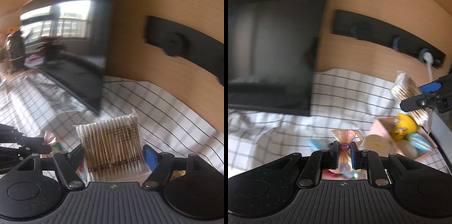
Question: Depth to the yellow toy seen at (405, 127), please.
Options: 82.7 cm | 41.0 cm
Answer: 41.0 cm

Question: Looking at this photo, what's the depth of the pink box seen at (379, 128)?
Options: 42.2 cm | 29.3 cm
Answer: 42.2 cm

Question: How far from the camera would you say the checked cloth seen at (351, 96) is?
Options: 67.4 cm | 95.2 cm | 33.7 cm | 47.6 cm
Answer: 47.6 cm

